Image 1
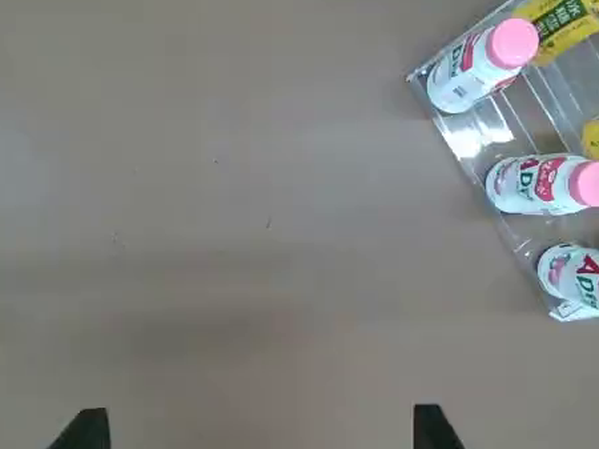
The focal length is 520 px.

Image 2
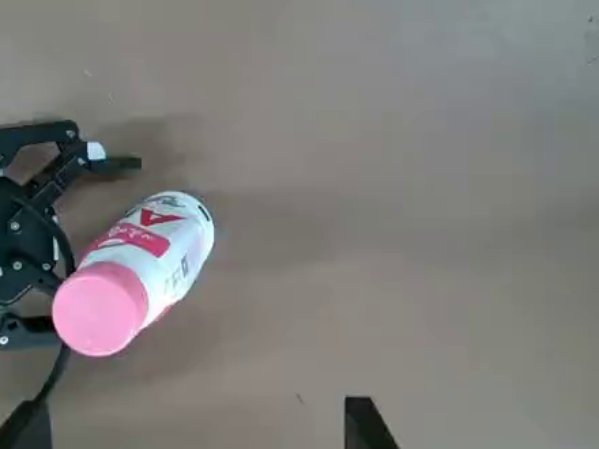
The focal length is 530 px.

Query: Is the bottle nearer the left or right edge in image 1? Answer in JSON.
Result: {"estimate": "right"}
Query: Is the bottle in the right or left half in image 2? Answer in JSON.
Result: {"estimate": "left"}
